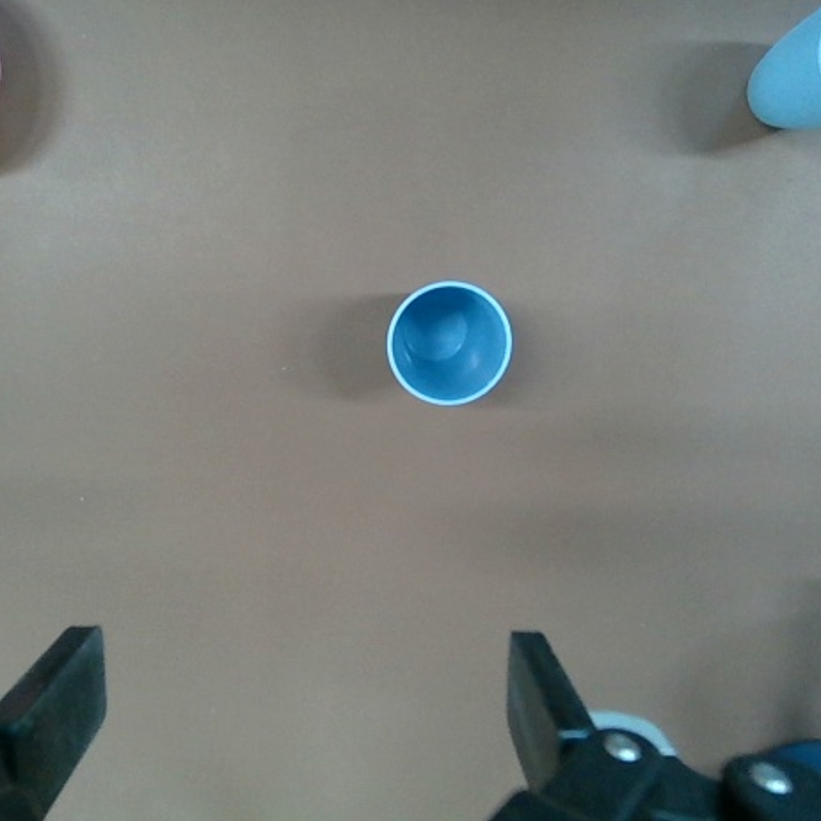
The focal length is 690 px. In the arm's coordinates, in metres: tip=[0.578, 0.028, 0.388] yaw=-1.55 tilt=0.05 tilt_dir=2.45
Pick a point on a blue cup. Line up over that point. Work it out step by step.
Blue cup: at (450, 331)
Spot straight below the gripper: (356, 396)
Offset right in the image: about 0.074 m
Offset up in the image: about 0.051 m
Image right, in the arm's axes = (cos(yaw), sin(yaw)) = (cos(-1.55), sin(-1.55)) = (0.021, -1.000)
Image up, in the arm's axes = (-sin(yaw), cos(yaw)) = (1.000, 0.021)
Move = offset right * image right + offset up * image up = 0.074 * (0.021, -1.000) + 0.051 * (1.000, 0.021) = (0.053, -0.073) m
Goal = tip + move = (0.578, 0.028) + (0.053, -0.073) = (0.631, -0.045) m
Distance to move = sqrt(0.053^2 + (-0.073)^2) = 0.090 m
Already lined up (within 0.02 m)? 0.090 >= 0.02, so no
